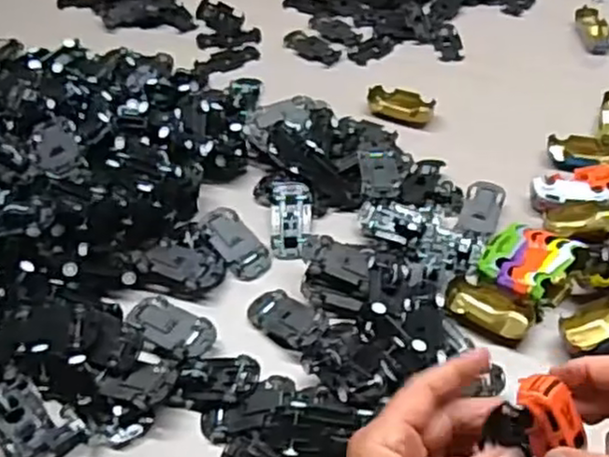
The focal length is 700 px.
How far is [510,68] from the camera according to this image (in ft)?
2.285

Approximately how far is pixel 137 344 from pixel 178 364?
31 mm

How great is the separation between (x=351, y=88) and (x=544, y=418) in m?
0.423

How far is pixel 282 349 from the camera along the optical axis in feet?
1.628

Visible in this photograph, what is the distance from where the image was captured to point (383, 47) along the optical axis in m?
0.729

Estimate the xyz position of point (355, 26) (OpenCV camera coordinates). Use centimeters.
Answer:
(5.8, -21.7, 75.0)

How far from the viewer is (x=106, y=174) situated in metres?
0.555

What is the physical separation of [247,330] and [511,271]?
0.193 meters

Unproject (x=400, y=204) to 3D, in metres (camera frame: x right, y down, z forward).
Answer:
(0.078, -0.019, 0.552)

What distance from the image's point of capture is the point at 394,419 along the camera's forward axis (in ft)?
1.153

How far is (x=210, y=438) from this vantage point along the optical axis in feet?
1.510

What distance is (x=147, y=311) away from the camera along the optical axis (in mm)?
515

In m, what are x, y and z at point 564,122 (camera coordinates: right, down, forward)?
(0.245, -0.099, 0.630)

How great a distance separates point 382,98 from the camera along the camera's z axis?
2.164ft

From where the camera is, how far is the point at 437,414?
0.366 metres
